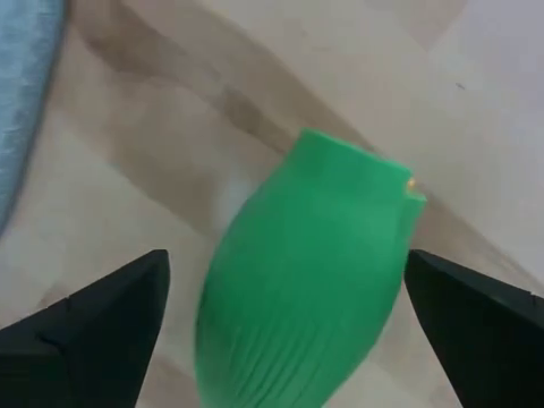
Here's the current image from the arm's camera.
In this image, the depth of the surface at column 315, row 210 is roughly 10 cm.
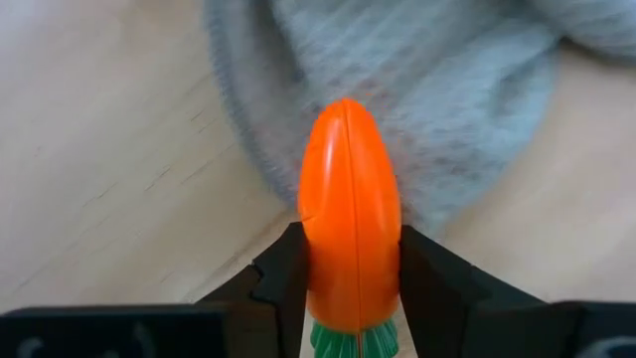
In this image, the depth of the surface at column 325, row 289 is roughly 10 cm.
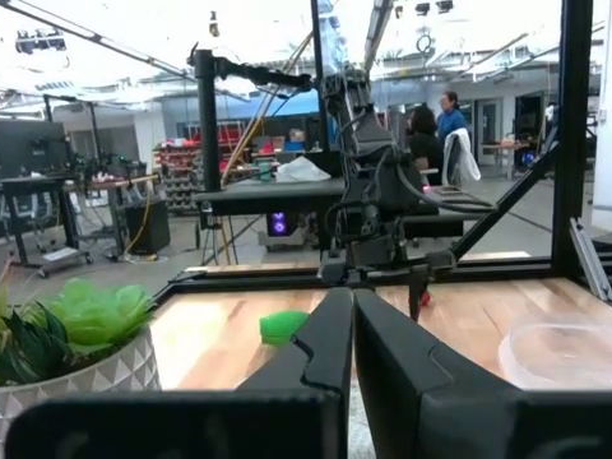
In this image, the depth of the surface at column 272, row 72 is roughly 121 cm.
